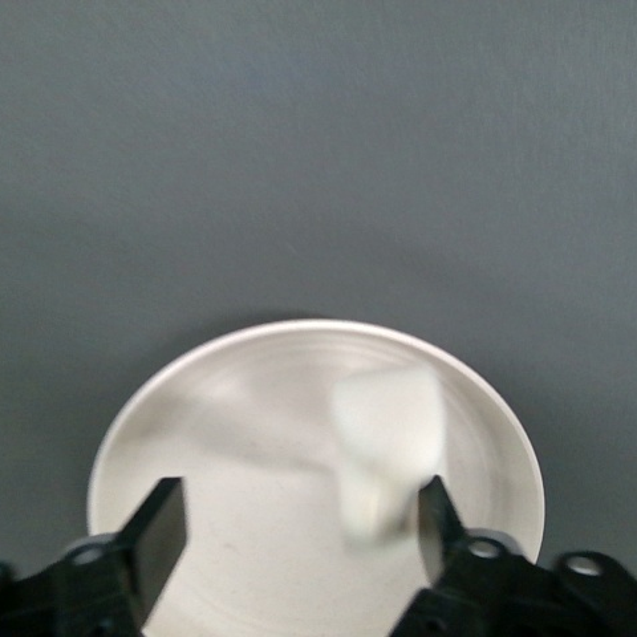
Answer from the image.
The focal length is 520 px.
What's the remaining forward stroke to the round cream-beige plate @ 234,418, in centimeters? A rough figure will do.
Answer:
6
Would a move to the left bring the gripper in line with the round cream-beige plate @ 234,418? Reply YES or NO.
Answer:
YES
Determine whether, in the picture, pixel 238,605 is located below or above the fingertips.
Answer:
below
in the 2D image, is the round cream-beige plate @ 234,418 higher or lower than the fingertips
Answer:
higher
